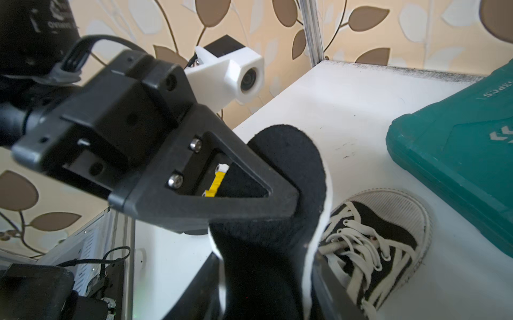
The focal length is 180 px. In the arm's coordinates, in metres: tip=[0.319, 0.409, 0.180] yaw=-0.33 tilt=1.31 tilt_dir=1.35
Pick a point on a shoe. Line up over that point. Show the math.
Shoe: at (376, 236)
Spot straight below the gripper: (317, 317)
Error right in the image: about 0.080 m
Error up in the image: about 0.051 m
Image right, in the arm's axes = (cos(yaw), sin(yaw)) = (cos(-0.33), sin(-0.33)) = (0.946, -0.324)
Image up, in the arm's axes = (-sin(yaw), cos(yaw)) = (0.324, 0.946)
Move = error right * image right + error up * image up = 0.080 * (0.946, -0.324) + 0.051 * (0.324, 0.946) = (0.092, 0.022) m
New position = tip + move = (0.319, 0.409) + (0.092, 0.022) = (0.411, 0.431) m
Length of the move = sqrt(0.092^2 + 0.022^2) = 0.095 m
Lined up already (within 0.02 m)? 0.095 >= 0.02, so no
